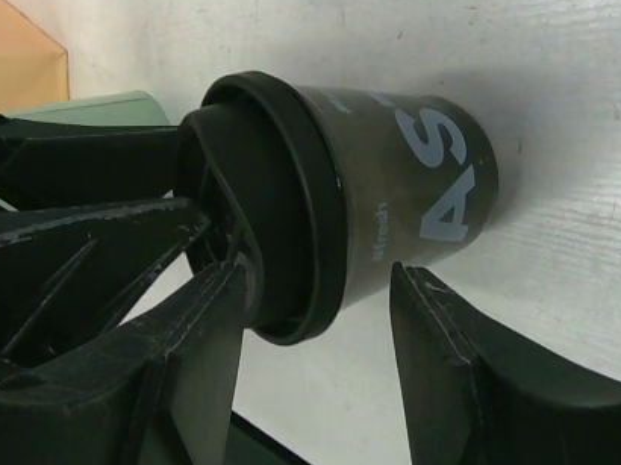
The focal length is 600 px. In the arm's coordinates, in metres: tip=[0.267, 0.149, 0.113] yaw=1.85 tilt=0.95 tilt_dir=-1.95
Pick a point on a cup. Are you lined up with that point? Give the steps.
Cup: at (399, 197)
Going straight down, the gripper lands at: (367, 223)
Error right in the image ~ -0.006 m (as if seen from straight overhead; perspective puts the point's pixel right of the landing spot)
Error up in the image ~ 0.001 m
Image right, in the arm's axes = (cos(yaw), sin(yaw)) = (cos(1.85), sin(1.85)) = (-0.276, 0.961)
Image up, in the arm's axes = (-sin(yaw), cos(yaw)) = (-0.961, -0.276)
Move = error right * image right + error up * image up = -0.006 * (-0.276, 0.961) + 0.001 * (-0.961, -0.276) = (0.001, -0.006) m
Goal = tip + move = (0.267, 0.149) + (0.001, -0.006) = (0.268, 0.143) m
Distance to move = sqrt(0.001**2 + (-0.006)**2) = 0.006 m
Lined up (within 0.02 m)? 0.006 < 0.02, so yes
